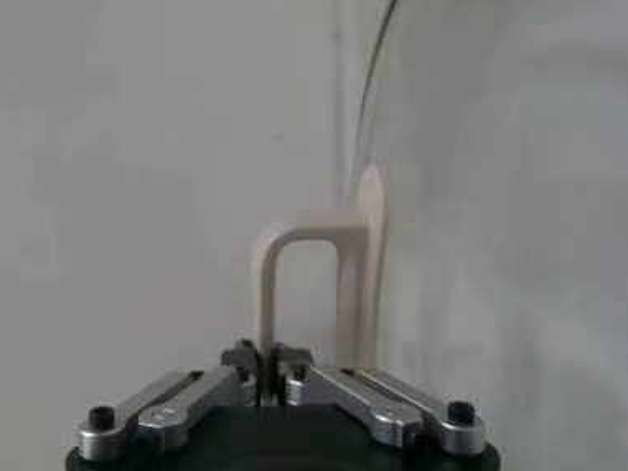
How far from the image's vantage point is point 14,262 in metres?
0.58

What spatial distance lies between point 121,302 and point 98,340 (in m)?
0.06

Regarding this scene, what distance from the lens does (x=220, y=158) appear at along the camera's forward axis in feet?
1.96

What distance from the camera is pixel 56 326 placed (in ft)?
1.97

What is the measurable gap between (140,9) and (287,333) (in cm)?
40.2

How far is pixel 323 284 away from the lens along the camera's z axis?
0.65m

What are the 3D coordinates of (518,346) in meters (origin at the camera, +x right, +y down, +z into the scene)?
(0.091, 0.050, 0.261)

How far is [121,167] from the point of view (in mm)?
579

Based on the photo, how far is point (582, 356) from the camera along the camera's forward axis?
0.710ft

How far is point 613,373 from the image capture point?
0.657 ft

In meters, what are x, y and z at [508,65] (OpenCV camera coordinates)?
(0.084, -0.075, 0.251)

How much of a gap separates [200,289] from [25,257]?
0.668 feet

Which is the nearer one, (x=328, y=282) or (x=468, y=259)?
(x=468, y=259)

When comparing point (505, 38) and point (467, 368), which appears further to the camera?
point (467, 368)

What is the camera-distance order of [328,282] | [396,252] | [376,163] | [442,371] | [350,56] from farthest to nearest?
[328,282], [350,56], [376,163], [396,252], [442,371]

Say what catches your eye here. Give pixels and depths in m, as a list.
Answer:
- white handle (320, 285): 0.647 m

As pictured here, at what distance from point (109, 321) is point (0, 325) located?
12.8 centimetres

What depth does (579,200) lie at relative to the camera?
212 mm
